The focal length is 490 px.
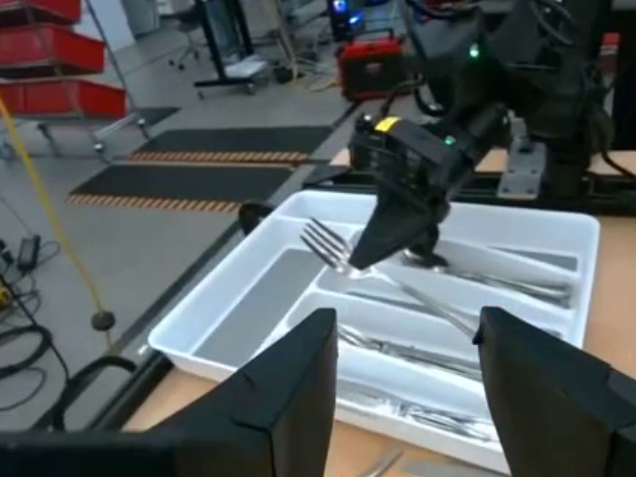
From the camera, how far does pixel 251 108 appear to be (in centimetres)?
396.0

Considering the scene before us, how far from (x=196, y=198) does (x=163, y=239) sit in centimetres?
38.9

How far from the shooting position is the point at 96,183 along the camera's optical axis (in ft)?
10.94

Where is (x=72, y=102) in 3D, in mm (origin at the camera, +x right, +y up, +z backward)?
(-1612, 895, -3407)

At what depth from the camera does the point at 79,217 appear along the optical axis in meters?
2.96

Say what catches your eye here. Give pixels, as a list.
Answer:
- silver fork [327, 246]

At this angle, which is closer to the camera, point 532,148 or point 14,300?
point 532,148

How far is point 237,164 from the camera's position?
10.244 feet

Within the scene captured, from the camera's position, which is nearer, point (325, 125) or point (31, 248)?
point (31, 248)

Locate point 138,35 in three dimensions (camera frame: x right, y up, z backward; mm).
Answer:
(-1787, 2039, -5156)

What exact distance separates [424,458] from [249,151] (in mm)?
3032

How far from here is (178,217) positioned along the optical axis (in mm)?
2712

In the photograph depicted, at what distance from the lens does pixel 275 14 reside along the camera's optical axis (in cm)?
429.5

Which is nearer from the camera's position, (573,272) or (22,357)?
(573,272)

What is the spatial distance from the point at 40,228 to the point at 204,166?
98.0 centimetres

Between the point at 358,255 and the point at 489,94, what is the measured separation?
0.18m

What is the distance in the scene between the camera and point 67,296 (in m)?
2.31

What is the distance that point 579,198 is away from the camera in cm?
58.1
